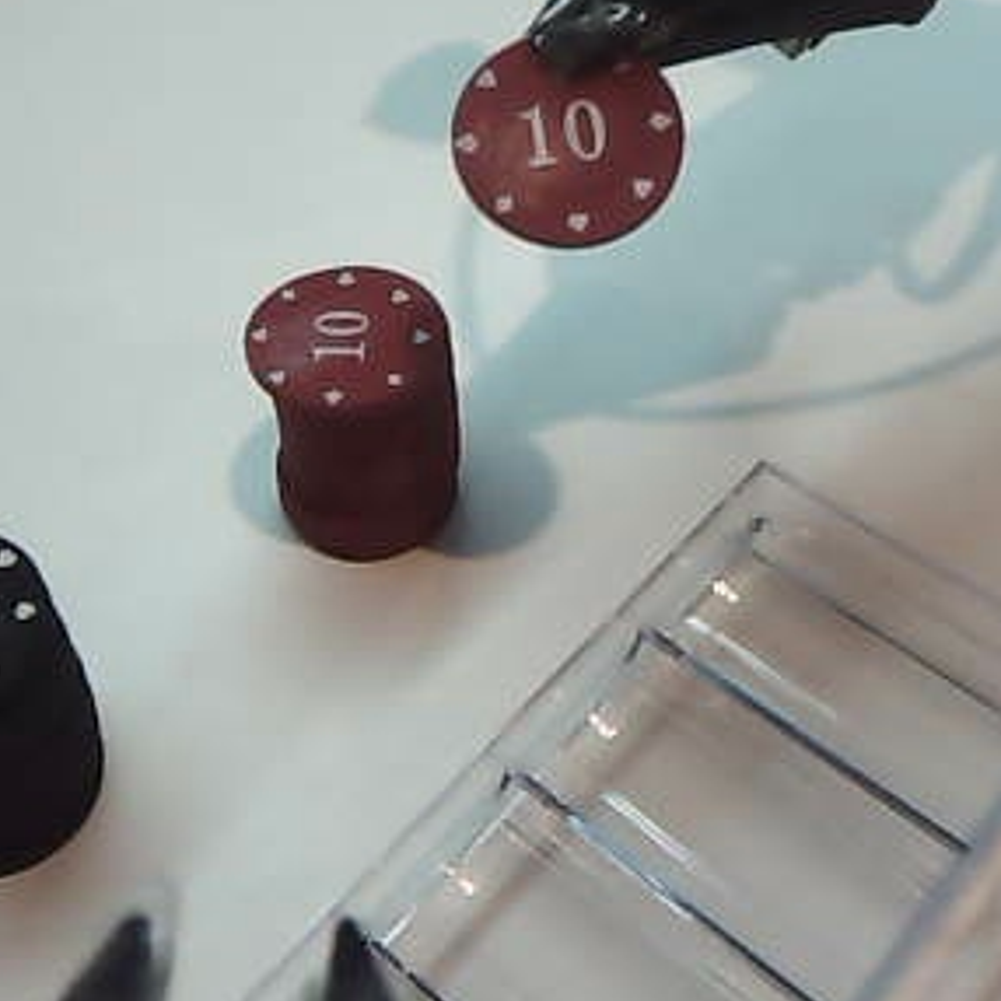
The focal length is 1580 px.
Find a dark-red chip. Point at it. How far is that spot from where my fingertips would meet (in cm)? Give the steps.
Where the fingertips would meet: at (235, 984), depth ~ 9.5 cm
Dark-red chip: at (565, 159), depth ~ 26.2 cm
Forward = object depth - fingertip depth = 26.2 - 9.5 = 16.7 cm
Right of the fingertips ~ 3.8 cm
Down from the fingertips ~ -6.9 cm
Total distance = sqrt(forward**2 + right**2 + down**2) = sqrt(16.7**2 + 3.8**2 + (-6.9)**2) = 18.5 cm
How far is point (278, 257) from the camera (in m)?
0.41
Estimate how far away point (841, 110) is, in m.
0.44
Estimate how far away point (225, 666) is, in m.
0.32
